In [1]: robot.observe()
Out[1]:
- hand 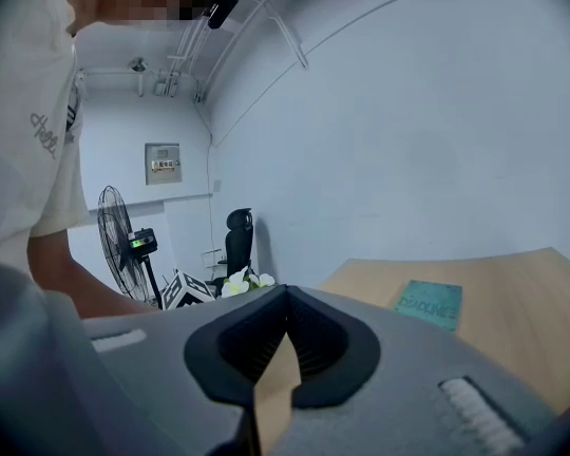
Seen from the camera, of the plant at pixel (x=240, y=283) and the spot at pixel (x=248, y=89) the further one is the spot at pixel (x=248, y=89).
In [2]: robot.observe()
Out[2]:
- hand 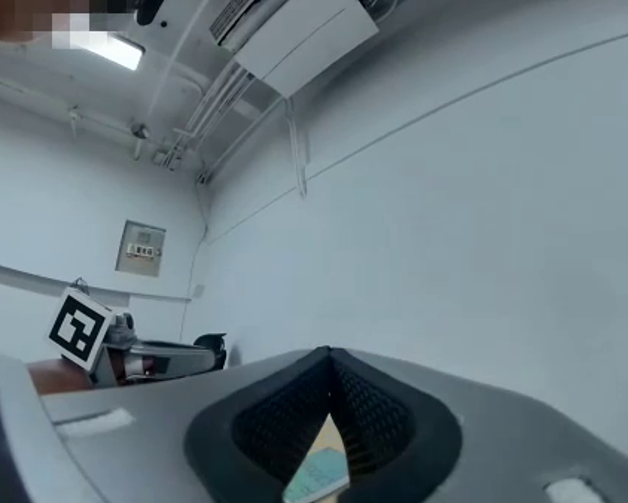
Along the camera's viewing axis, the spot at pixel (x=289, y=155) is 1.619 metres out.
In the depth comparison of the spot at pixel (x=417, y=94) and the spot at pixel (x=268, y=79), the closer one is the spot at pixel (x=417, y=94).
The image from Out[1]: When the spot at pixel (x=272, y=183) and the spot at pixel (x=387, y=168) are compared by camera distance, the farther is the spot at pixel (x=272, y=183).
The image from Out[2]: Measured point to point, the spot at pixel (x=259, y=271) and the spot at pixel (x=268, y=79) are 1.360 metres apart.
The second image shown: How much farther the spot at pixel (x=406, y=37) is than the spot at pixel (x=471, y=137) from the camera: 0.311 metres.
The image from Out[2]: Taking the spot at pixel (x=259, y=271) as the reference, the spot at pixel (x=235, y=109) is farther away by 0.312 metres.
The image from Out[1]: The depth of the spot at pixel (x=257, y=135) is 1.228 metres.
